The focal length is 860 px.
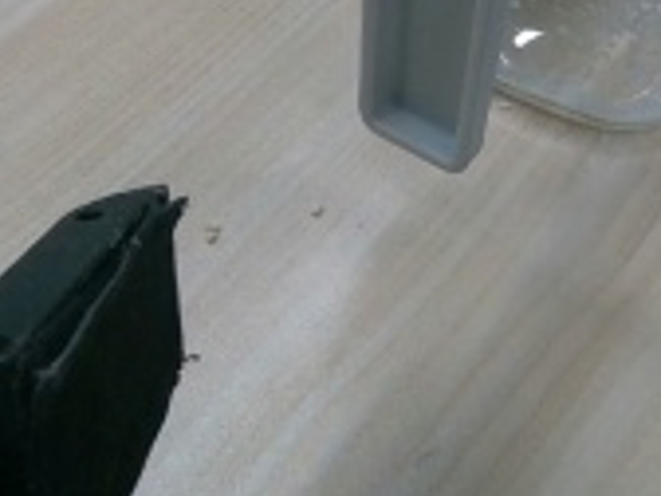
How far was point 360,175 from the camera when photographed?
17.5 centimetres

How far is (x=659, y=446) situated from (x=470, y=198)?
0.058 meters

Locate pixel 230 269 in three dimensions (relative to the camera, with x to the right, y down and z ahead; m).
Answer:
(-0.019, 0.004, 0.166)

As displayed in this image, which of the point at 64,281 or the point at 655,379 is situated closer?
the point at 64,281

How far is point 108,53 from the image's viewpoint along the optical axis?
0.642 feet

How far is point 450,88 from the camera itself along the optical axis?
13.3cm

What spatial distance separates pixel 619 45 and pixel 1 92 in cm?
13.1

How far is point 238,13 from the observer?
20.0cm

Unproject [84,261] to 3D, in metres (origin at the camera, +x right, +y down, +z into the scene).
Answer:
(-0.022, 0.001, 0.082)

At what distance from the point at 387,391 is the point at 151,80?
0.089 m

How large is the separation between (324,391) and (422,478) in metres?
0.022

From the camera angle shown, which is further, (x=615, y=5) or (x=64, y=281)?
(x=615, y=5)

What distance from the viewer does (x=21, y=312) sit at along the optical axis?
73 mm

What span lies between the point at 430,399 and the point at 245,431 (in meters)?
0.032

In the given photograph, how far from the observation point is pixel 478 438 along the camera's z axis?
14.6 centimetres

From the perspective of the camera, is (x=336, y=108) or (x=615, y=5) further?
(x=336, y=108)

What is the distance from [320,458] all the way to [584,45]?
89 millimetres

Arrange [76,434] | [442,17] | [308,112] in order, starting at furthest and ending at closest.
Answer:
[308,112], [442,17], [76,434]

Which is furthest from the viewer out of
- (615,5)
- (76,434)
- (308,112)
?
(308,112)

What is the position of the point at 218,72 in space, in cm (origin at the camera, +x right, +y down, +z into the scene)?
(-2.5, -3.9, 19.1)

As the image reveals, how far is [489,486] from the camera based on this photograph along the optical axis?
0.142 m

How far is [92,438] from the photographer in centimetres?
7.8

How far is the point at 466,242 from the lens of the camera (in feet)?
0.543
